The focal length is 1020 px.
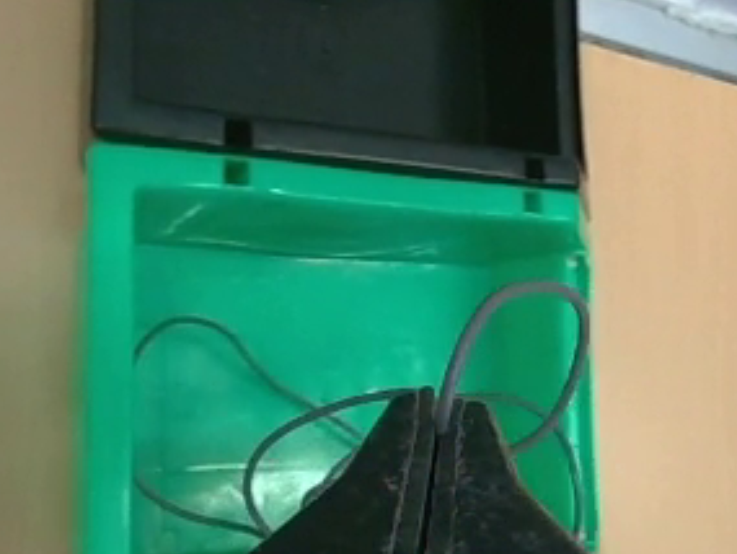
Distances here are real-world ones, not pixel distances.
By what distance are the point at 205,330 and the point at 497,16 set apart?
0.160 m

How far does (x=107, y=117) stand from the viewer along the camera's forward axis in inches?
9.63

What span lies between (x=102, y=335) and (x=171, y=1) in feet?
0.468

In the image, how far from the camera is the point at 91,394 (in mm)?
239

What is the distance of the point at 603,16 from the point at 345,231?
190 millimetres

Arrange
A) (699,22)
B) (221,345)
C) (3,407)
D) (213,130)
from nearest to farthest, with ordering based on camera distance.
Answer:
1. (213,130)
2. (3,407)
3. (221,345)
4. (699,22)

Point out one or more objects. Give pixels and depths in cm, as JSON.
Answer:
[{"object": "green bin", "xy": [115, 371], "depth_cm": 24.0}]

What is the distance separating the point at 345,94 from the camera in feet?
1.185

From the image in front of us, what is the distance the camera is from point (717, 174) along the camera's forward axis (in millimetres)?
433

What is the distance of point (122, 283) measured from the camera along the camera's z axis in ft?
0.799

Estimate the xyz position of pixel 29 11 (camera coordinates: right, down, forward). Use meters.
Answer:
(-0.101, -0.080, 0.320)

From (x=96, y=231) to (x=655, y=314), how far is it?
24.6cm

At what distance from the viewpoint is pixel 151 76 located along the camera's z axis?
1.092 feet

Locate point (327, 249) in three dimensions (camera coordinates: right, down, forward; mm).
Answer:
(-13, -9, 337)

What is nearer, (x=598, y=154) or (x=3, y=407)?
(x=3, y=407)

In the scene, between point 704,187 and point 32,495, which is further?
point 704,187

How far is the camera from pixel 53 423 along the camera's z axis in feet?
1.004

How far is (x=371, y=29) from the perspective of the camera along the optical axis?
0.369m
